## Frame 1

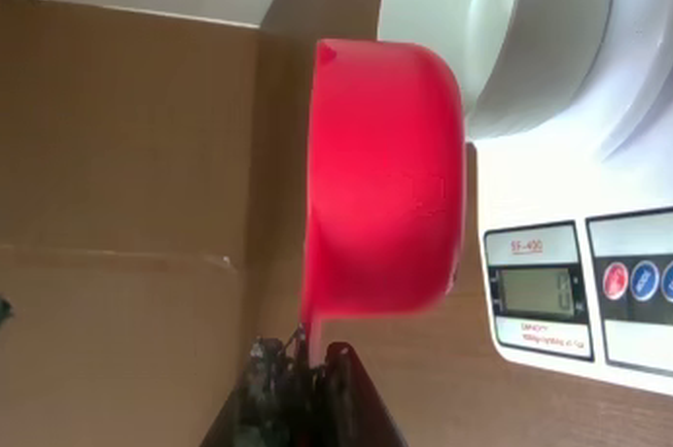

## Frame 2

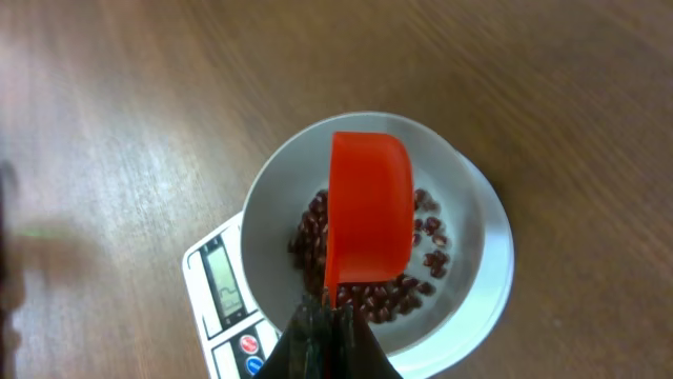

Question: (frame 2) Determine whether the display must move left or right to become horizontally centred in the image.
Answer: Right.

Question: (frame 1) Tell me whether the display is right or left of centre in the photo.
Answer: Right.

